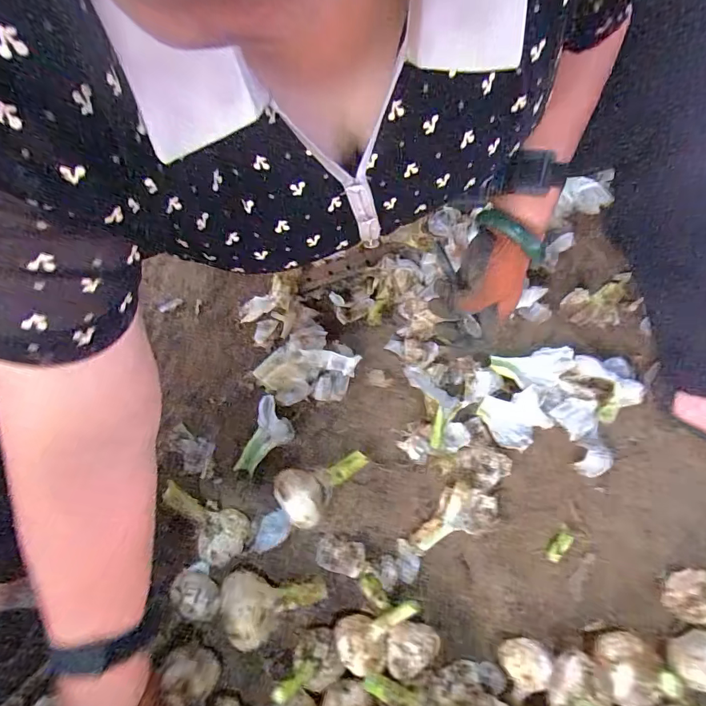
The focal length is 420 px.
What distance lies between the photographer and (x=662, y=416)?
530 millimetres

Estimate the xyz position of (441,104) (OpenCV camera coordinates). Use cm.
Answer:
(4.9, -13.6, 23.2)

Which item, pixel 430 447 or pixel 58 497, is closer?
pixel 58 497

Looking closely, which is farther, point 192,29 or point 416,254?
point 416,254

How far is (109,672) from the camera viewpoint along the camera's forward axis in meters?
0.284

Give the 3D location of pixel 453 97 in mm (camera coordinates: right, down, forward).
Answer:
(55, -139, 231)

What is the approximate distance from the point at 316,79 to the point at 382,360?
397 millimetres

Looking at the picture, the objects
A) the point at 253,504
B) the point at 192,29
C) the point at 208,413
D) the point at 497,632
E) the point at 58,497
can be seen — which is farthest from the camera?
the point at 208,413

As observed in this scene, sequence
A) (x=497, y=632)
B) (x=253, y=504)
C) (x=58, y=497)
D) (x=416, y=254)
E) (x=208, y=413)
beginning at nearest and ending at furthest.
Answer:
(x=58, y=497) < (x=497, y=632) < (x=253, y=504) < (x=208, y=413) < (x=416, y=254)

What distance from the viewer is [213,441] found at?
545 mm

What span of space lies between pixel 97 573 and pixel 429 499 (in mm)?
335

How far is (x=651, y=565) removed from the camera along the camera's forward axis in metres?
0.453

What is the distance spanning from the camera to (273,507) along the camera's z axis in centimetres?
50.2

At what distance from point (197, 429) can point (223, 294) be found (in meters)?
0.218

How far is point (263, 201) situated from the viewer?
0.246 meters

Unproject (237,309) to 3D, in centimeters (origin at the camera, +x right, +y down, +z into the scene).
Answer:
(-17.3, -6.6, 64.0)

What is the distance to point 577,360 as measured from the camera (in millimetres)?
548

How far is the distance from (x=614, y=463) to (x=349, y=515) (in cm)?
31.6

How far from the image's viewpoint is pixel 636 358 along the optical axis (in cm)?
58.4

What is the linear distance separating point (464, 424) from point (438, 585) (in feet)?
0.592

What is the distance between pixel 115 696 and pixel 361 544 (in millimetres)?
254

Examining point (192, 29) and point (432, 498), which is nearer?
point (192, 29)

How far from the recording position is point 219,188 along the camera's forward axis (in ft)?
0.741
